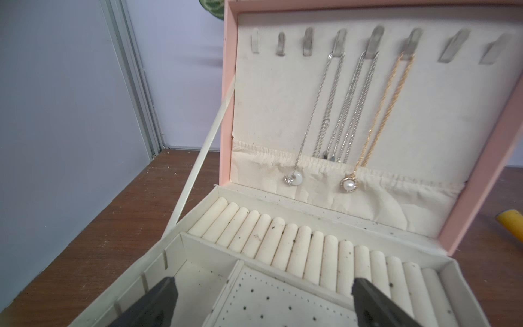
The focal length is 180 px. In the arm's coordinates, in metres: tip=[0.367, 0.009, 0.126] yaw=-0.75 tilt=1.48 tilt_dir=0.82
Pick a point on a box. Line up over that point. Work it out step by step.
Box: pixel (385, 233)
Going straight down, the gripper lands at: (260, 310)
Gap right in the image ≈ 0.115 m
Gap up in the image ≈ 0.062 m
Image right, in the arm's axes = (cos(yaw), sin(yaw)) = (cos(-0.75), sin(-0.75)) = (0.732, -0.682)
Image up, in the arm's axes = (-sin(yaw), cos(yaw)) = (0.682, 0.732)
Move = gap right · image right + gap up · image up = 0.115 · (0.732, -0.682) + 0.062 · (0.682, 0.732) = (0.126, -0.033) m
Goal = tip + move = (0.367, 0.009) + (0.126, -0.033) = (0.493, -0.024) m
Distance to move = √(0.126² + (-0.033)²) = 0.130 m
Already lined up (within 0.02 m)? 0.130 ≥ 0.02, so no
